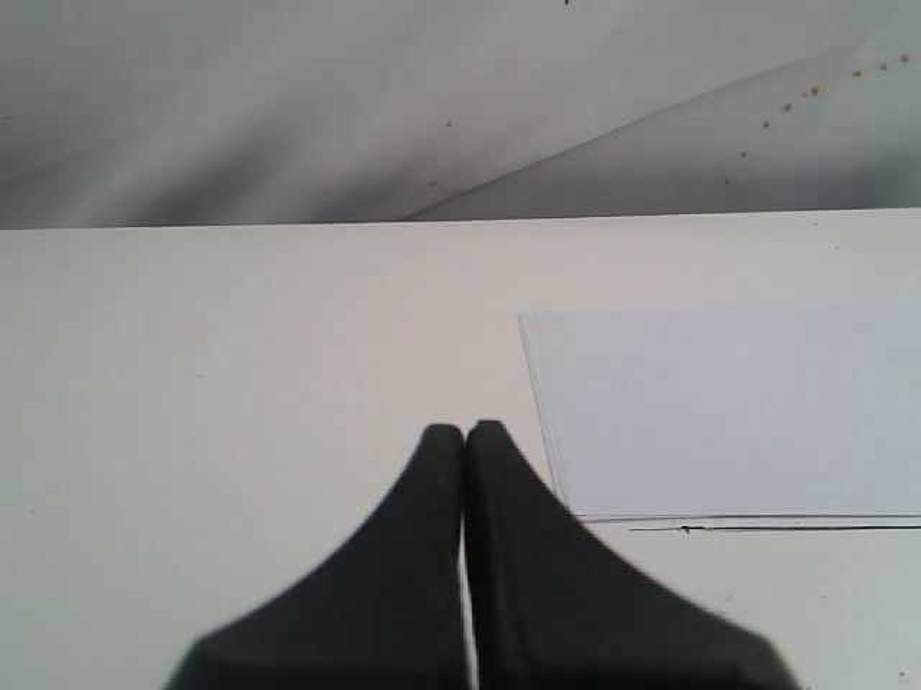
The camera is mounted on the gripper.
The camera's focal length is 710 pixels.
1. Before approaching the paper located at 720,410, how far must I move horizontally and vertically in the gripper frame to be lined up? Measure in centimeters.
right 16.3, then down 14.2
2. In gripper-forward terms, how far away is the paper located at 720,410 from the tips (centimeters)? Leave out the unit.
29.7
